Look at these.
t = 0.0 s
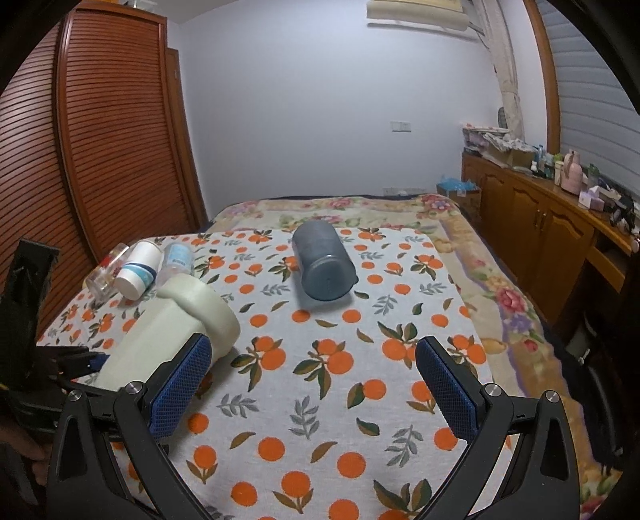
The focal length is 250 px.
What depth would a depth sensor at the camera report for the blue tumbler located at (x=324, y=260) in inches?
Approx. 10.5in
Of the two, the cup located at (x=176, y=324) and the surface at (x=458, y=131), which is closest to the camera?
The cup located at (x=176, y=324)
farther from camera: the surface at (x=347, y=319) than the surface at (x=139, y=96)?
No
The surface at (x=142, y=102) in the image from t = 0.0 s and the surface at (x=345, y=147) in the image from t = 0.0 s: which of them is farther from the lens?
The surface at (x=345, y=147) in the image from t = 0.0 s
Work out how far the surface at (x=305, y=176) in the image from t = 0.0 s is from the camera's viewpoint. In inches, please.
Approx. 85.9in
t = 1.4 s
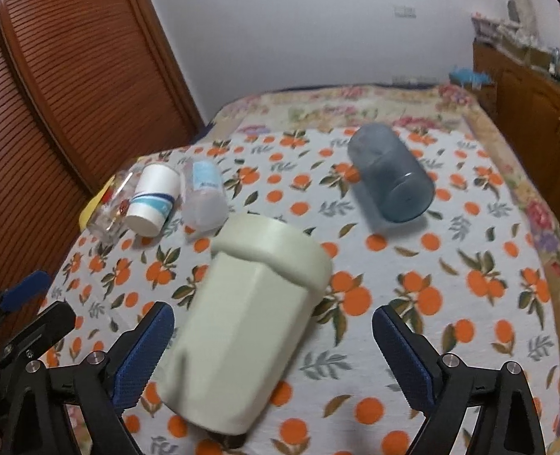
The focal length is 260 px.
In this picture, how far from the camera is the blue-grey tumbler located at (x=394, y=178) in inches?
Approx. 8.3in
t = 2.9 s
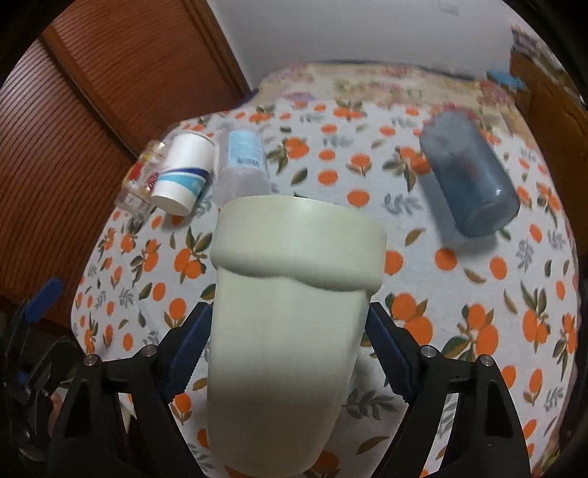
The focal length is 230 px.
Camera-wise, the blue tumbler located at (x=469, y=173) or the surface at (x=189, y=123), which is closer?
The blue tumbler located at (x=469, y=173)
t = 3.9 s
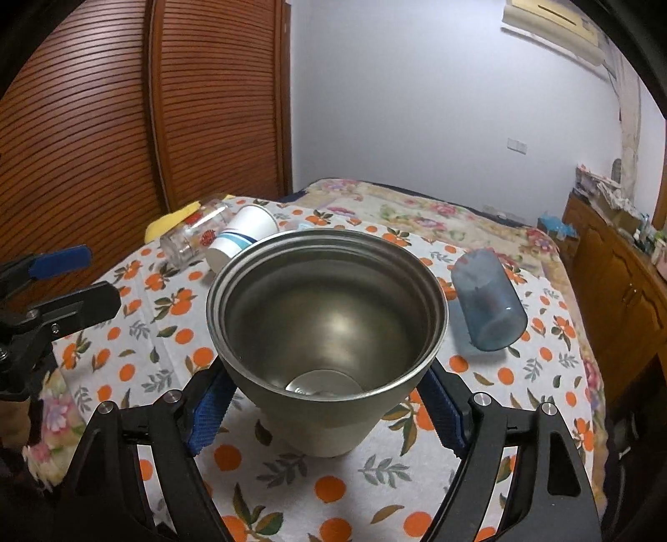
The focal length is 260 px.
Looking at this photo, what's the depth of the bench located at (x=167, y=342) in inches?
Approx. 8.7in
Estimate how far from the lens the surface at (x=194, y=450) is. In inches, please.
Approx. 2.3in
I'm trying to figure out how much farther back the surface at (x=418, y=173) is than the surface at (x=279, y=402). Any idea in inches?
Approx. 74.3in
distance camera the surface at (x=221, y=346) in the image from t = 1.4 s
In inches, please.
Approx. 5.2in
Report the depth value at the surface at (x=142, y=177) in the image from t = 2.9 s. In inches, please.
Approx. 9.8in
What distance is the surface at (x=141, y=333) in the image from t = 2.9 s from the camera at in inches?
Approx. 7.6in
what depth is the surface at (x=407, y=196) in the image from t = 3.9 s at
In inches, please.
Approx. 51.4in
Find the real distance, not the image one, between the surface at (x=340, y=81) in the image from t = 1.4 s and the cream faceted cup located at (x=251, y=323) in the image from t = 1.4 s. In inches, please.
Approx. 87.6in
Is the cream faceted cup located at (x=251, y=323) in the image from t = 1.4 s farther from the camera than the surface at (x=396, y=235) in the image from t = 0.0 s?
No
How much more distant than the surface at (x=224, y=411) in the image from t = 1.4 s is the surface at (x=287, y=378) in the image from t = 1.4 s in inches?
Approx. 2.0in
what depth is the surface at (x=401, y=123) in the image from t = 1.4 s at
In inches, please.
Approx. 34.8in
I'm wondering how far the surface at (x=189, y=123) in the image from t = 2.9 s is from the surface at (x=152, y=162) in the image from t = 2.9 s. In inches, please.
Approx. 8.0in
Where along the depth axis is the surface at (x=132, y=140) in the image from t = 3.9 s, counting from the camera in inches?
Approx. 21.9in
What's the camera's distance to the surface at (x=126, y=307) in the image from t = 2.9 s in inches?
Approx. 8.5in
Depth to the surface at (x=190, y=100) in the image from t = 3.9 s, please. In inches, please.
Approx. 26.0in
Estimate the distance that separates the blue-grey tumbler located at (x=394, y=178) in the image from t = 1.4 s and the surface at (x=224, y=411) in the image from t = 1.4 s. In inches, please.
Approx. 8.8in
